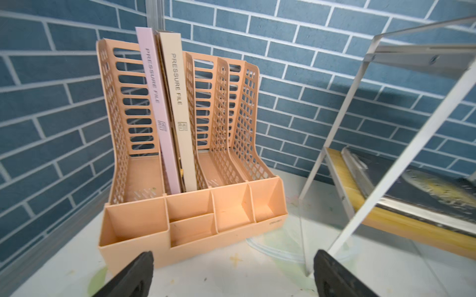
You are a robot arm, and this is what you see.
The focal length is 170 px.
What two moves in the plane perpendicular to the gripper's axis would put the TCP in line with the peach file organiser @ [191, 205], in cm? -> 7.7 left, 12.5 down
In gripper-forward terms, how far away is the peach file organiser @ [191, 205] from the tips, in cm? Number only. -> 17.5
